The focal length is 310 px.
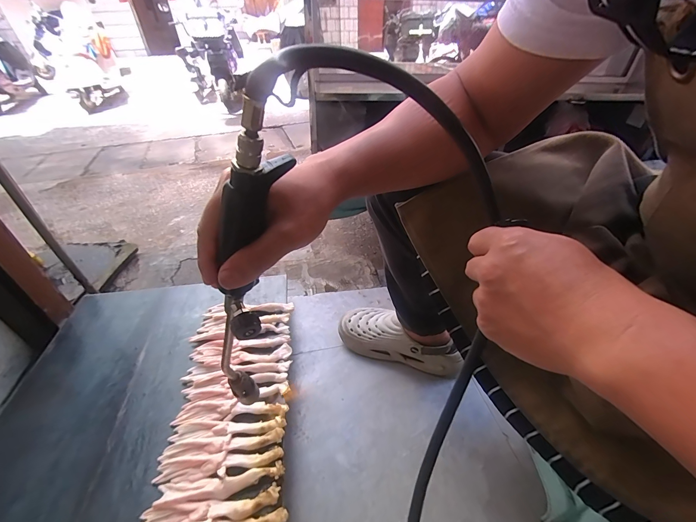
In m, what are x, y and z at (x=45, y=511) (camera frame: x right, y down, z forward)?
(-0.430, 0.356, 0.443)

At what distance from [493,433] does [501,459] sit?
43 mm

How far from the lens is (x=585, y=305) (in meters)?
0.17

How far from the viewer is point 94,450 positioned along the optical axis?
1.649 ft

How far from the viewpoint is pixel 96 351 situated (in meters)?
0.66

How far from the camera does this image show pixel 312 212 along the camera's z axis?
23.7 cm

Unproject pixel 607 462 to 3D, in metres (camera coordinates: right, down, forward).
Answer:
(0.219, 0.171, 0.264)

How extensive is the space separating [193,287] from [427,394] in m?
0.61

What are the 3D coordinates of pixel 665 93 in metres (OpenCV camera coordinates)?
(0.193, -0.102, 0.190)

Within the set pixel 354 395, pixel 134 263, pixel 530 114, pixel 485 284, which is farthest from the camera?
pixel 134 263

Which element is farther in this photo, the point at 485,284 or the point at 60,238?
the point at 60,238

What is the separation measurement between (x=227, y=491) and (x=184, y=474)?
7.5 centimetres

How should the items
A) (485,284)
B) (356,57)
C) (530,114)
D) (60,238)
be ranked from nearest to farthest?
(356,57) → (485,284) → (530,114) → (60,238)

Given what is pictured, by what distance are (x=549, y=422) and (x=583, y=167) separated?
0.28 meters

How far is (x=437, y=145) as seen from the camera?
0.997ft

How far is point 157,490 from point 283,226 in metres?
0.49

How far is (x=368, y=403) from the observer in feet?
2.01

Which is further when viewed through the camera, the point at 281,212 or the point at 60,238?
the point at 60,238

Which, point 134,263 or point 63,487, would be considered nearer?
point 63,487

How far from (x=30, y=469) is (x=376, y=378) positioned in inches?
22.97

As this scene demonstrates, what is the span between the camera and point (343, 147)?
11.07 inches

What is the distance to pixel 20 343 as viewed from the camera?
68.3 centimetres

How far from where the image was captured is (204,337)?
64.6 centimetres
